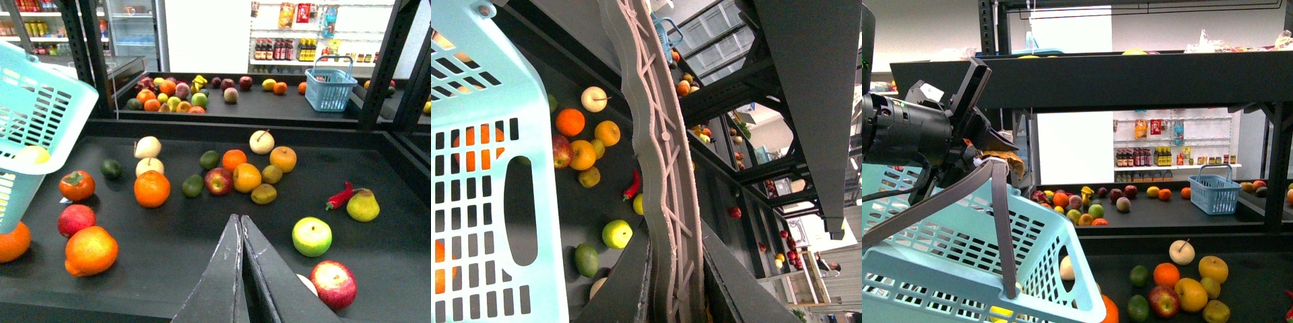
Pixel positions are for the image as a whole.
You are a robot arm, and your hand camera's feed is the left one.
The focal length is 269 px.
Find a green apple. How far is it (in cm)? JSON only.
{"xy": [311, 235], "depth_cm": 57.1}
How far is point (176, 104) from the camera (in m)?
1.326
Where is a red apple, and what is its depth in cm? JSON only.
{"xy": [335, 283], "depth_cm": 46.8}
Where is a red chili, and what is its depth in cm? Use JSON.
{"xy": [341, 197], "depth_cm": 73.8}
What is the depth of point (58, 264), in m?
0.565
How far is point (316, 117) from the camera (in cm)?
136.5
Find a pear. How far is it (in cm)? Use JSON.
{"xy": [364, 206], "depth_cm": 66.2}
